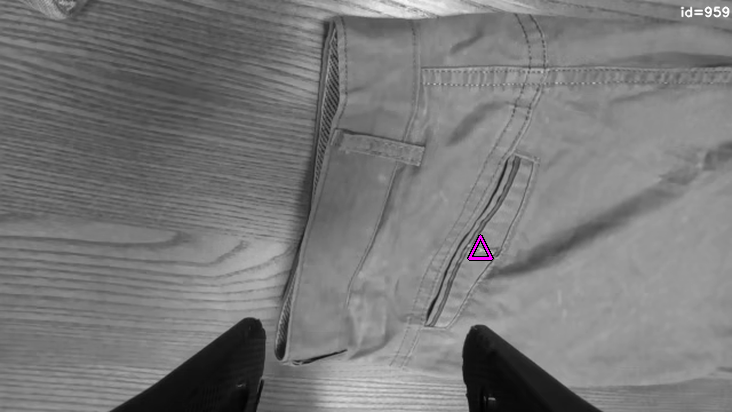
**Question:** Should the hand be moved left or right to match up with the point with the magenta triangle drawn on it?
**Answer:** Right, that's it.

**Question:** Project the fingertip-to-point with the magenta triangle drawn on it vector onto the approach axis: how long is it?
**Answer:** The point with the magenta triangle drawn on it is 15.1 cm ahead.

